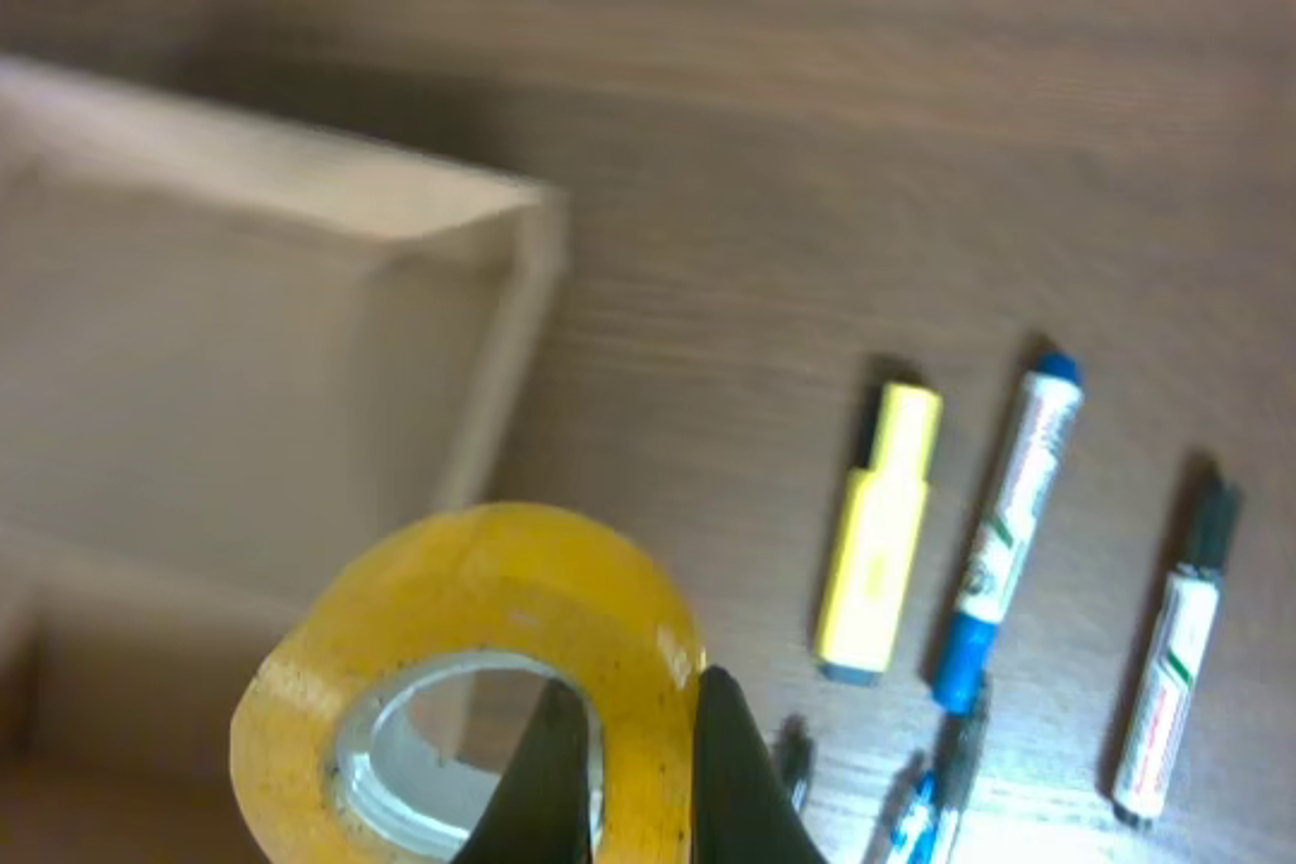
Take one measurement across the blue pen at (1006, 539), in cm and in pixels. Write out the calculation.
Physical span: about 14.2 cm
Endpoints: (954, 714), (1063, 355)
Apparent span = sqrt((1063 - 954)^2 + (714 - 355)^2) = 375 px
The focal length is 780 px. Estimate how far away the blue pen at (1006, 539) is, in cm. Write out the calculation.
Distance from the camera = focal length * physical span / apparent span = 780 * 14.2 / 375 = 29.5 cm
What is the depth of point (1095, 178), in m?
0.286
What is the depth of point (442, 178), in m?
0.240
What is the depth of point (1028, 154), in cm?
28.7
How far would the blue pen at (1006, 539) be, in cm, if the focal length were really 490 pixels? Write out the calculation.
Distance from the camera = focal length * physical span / apparent span = 490 * 14.2 / 375 = 18.6 cm
